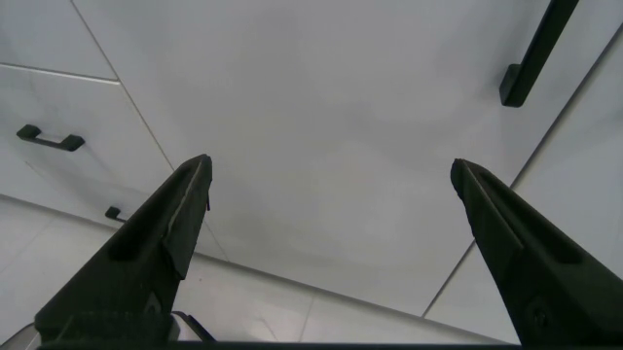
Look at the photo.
Q1. What is the distance between the spot at pixel (x=545, y=251) and the spot at pixel (x=586, y=46), measured point to point (inches)? Format: JSON
A1. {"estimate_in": 7.3}

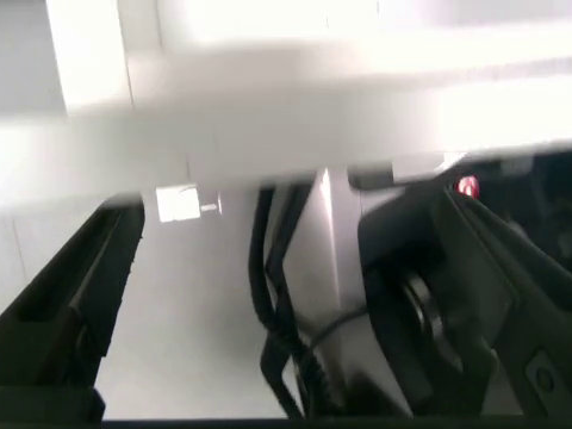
Q2. What is the distance between the spot at pixel (x=24, y=78) and the spot at pixel (x=32, y=101), measured point to point (inches)? Format: JSON
A2. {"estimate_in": 1.4}

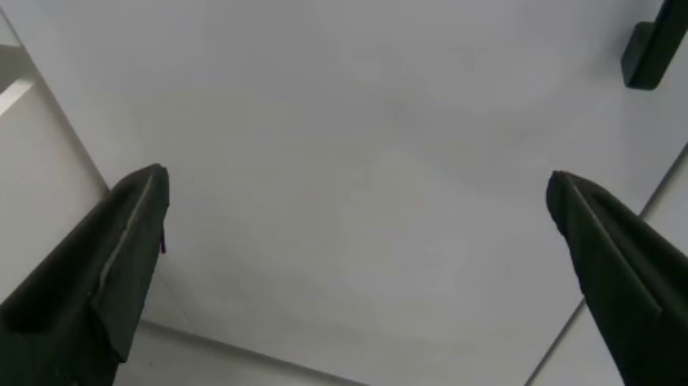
Q3. What is the distance between the spot at pixel (x=154, y=359) and the spot at pixel (x=327, y=105), measured point to point (inches)? Format: JSON
A3. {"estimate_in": 23.1}

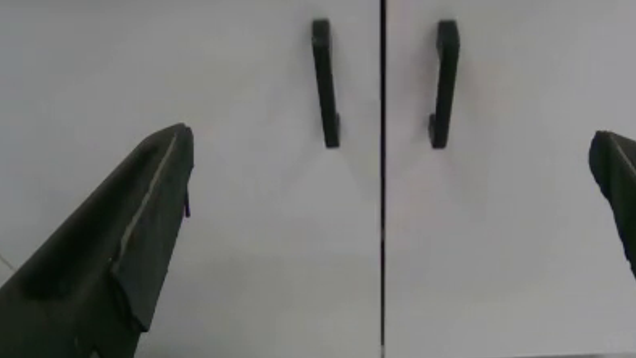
Q4. What is the distance between the spot at pixel (x=512, y=342) and the spot at pixel (x=209, y=5), measured point to point (inches)? Format: JSON
A4. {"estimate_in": 22.8}

